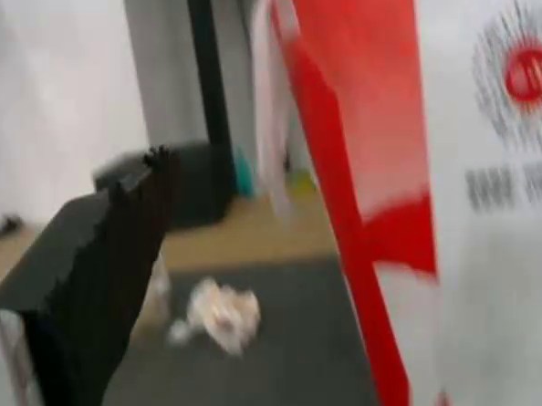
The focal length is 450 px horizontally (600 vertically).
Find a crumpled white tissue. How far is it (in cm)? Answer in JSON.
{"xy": [222, 314], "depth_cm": 45.4}
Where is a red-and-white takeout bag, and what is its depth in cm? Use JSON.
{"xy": [474, 111], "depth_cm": 19.5}
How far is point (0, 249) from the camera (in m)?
0.861
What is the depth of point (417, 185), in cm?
20.5
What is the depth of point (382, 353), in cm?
23.1
